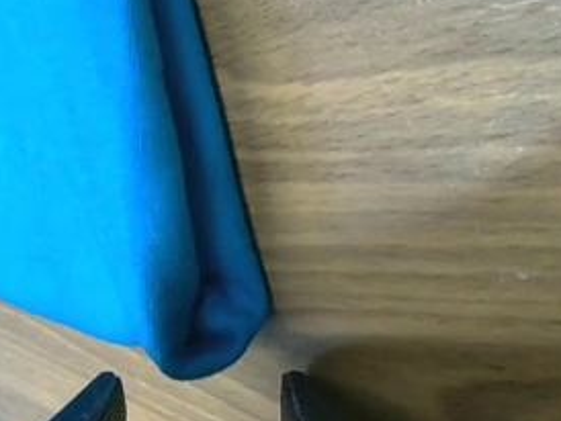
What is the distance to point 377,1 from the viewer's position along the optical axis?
107 mm

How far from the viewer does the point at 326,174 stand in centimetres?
12.4

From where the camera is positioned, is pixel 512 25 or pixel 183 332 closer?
pixel 512 25

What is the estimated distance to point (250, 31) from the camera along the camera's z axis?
12.6 centimetres

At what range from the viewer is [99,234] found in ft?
0.50

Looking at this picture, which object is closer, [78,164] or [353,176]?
[353,176]

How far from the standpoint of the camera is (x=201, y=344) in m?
0.14

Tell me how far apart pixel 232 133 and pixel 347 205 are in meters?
0.03

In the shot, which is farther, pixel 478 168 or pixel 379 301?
pixel 379 301

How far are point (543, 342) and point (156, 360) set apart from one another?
0.07 meters

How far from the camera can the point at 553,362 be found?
4.13 inches

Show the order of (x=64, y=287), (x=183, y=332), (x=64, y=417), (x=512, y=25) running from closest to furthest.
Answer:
(x=512, y=25) < (x=64, y=417) < (x=183, y=332) < (x=64, y=287)

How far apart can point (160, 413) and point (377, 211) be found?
4.06 inches

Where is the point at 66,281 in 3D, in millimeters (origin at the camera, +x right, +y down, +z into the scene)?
(-46, 15, 170)

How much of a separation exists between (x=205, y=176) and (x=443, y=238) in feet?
0.14

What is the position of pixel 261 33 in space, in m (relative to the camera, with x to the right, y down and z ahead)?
(-0.003, -0.027, 0.124)

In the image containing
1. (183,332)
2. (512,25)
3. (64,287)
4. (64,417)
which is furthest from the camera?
(64,287)

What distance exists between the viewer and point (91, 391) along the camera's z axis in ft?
0.43

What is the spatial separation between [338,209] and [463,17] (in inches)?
1.45

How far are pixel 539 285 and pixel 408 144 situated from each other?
0.083 feet

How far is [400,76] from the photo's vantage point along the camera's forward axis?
10.8cm

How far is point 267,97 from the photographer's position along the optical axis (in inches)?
5.04

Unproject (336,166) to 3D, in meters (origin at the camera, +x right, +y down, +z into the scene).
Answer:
(0.008, -0.006, 0.122)
